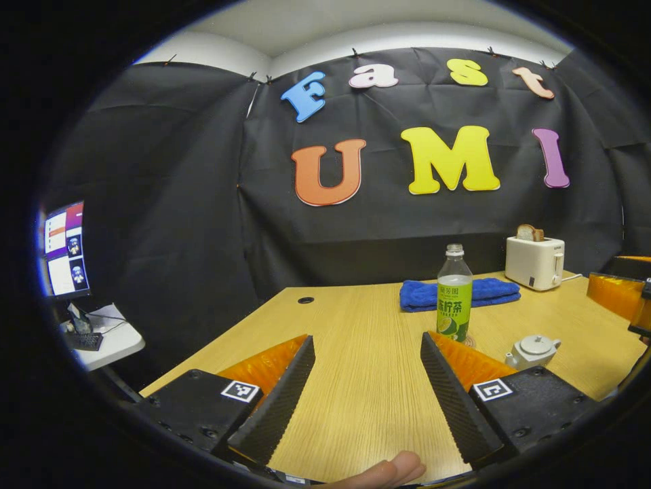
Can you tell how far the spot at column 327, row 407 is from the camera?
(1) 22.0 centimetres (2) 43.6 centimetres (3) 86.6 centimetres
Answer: (1) 22.0 centimetres
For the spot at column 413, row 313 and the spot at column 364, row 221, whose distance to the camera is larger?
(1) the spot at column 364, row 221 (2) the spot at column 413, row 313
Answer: (1) the spot at column 364, row 221
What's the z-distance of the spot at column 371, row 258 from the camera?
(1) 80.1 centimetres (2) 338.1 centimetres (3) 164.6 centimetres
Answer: (1) 80.1 centimetres
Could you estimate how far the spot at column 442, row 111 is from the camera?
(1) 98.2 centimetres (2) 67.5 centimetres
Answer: (2) 67.5 centimetres
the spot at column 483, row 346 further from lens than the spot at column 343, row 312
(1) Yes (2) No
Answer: (2) No
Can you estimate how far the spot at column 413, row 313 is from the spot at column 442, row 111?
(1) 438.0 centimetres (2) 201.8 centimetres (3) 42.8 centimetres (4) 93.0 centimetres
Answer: (4) 93.0 centimetres
